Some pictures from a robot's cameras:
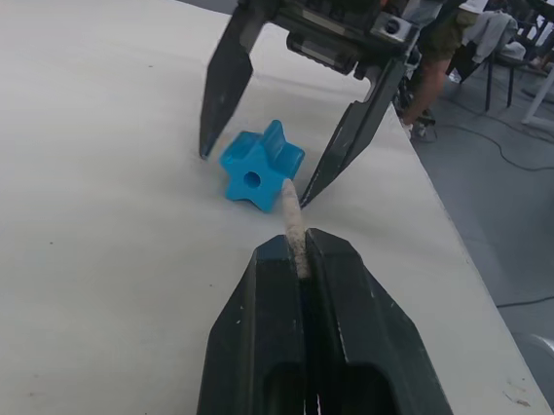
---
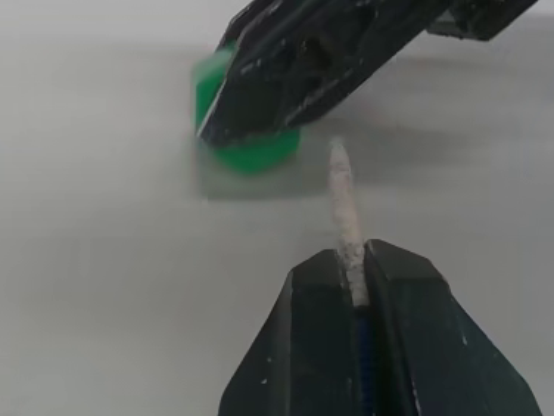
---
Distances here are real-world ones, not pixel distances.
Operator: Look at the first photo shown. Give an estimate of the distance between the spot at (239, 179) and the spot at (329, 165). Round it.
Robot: 4 cm.
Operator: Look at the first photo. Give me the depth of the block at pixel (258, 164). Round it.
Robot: 15 cm.
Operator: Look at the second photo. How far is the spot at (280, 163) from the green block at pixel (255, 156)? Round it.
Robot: 1 cm.
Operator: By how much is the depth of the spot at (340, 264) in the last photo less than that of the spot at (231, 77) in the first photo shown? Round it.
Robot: 8 cm.
